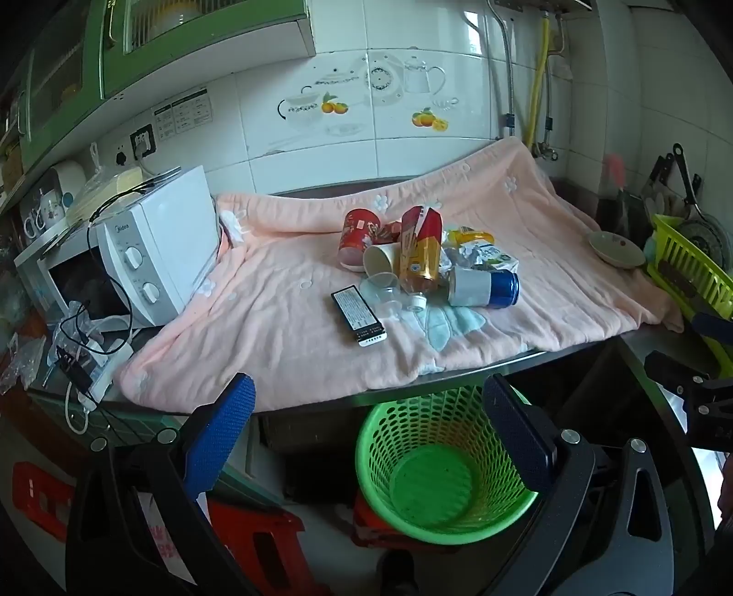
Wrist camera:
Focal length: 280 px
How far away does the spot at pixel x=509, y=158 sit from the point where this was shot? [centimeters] Maybe 61.6 centimeters.
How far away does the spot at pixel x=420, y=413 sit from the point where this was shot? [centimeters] Close to 46.2 centimeters.
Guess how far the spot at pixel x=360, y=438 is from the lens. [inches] 13.7 inches.
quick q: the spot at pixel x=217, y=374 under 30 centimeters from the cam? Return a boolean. False
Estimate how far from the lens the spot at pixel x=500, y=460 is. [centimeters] It's 40.5 centimeters away.
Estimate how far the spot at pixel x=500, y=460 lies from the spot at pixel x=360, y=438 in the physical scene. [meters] I get 0.274 meters.
